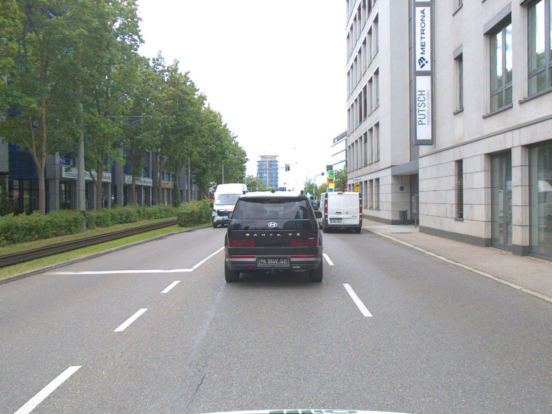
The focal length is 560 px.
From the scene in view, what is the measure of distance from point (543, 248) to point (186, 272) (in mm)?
8944

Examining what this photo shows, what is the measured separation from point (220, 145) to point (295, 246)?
217 ft

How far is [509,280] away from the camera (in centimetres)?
1055

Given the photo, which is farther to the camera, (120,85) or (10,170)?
(120,85)

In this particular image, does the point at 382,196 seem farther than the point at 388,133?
Yes

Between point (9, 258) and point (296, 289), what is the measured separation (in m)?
12.6

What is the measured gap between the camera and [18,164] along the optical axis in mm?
35562

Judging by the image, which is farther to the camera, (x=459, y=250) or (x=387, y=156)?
(x=387, y=156)

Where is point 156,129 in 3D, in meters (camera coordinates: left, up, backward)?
(9.34, 5.80, -43.56)

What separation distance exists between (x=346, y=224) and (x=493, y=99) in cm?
1055

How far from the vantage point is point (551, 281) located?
33.8 ft

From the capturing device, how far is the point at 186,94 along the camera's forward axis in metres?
50.9

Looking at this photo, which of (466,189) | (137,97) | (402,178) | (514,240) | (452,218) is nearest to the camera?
(514,240)

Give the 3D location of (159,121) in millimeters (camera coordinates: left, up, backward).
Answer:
(9122, 6389, -43944)

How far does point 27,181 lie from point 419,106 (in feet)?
84.6

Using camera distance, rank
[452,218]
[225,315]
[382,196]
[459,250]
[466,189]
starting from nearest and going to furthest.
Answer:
[225,315]
[459,250]
[466,189]
[452,218]
[382,196]

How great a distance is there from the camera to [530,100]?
14.0 metres

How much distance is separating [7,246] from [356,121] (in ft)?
113

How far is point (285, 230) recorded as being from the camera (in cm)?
961

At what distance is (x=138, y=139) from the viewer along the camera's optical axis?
144 ft

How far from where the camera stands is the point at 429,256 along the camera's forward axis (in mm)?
15743

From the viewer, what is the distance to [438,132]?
74.0 feet

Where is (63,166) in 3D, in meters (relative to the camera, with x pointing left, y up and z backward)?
(14.78, 2.71, -39.07)
